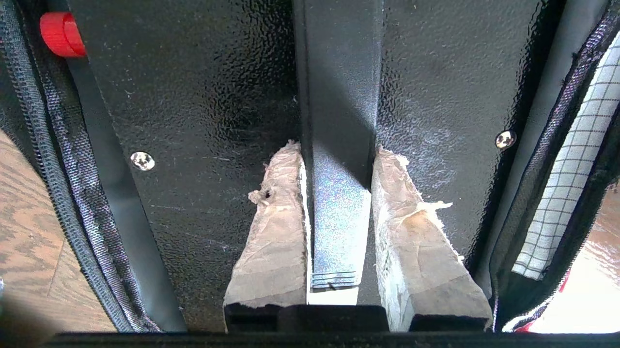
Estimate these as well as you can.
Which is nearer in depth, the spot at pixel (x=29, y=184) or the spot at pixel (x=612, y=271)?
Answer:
The spot at pixel (x=29, y=184).
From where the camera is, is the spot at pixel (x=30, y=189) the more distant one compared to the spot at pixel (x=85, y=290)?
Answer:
No.
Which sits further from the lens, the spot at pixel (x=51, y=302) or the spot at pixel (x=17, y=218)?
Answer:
The spot at pixel (x=51, y=302).
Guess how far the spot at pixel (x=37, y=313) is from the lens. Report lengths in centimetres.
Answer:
Roughly 35.6 cm.
